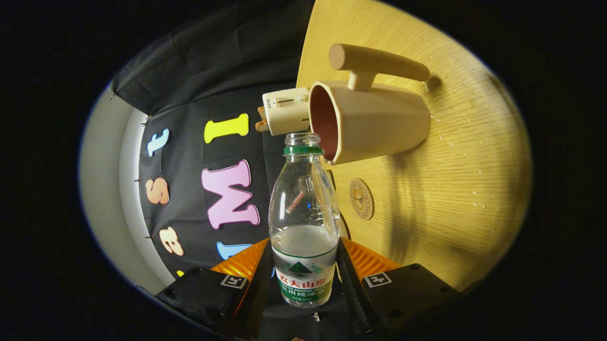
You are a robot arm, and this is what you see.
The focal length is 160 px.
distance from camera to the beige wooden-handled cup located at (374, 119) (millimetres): 98
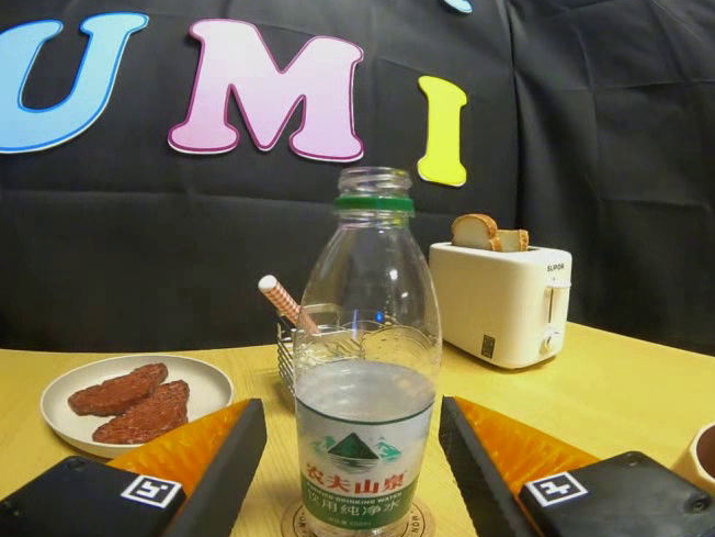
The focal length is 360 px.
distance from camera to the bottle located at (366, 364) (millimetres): 126
